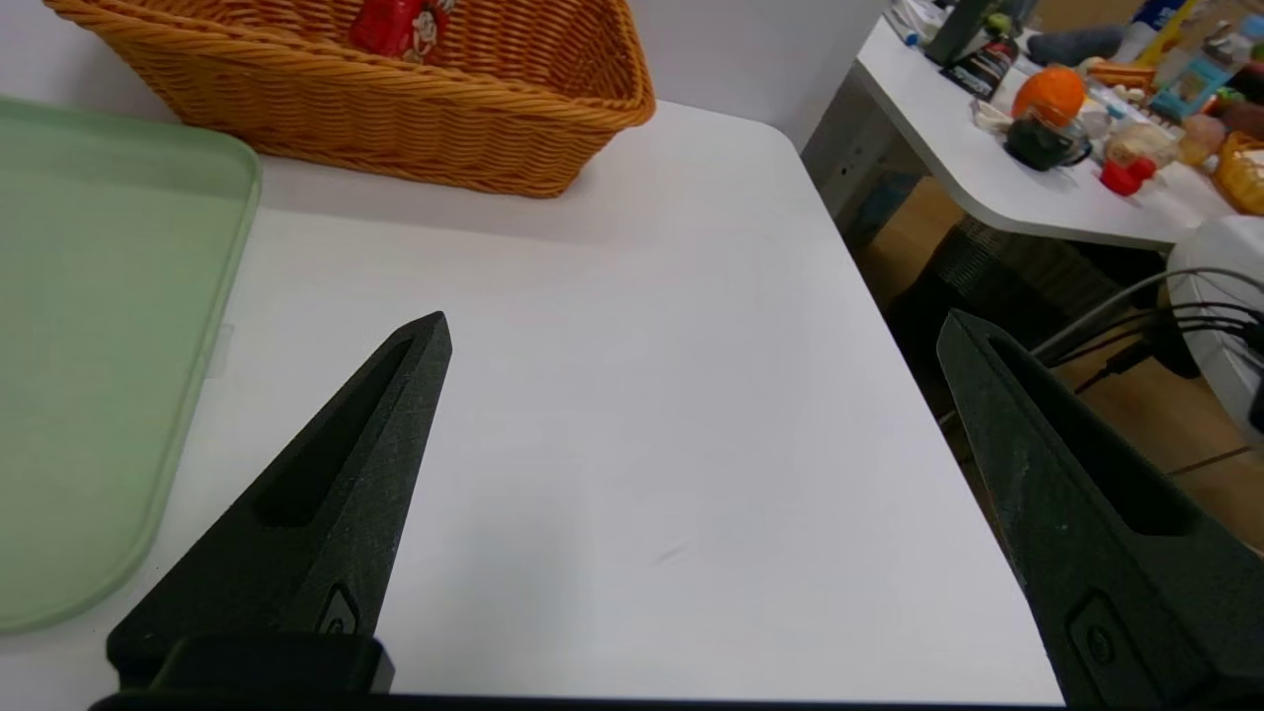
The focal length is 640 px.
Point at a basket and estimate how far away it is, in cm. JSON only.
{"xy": [416, 128], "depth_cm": 35.4}
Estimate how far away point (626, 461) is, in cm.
31.6
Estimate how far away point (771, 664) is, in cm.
27.4
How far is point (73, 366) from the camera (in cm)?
26.1
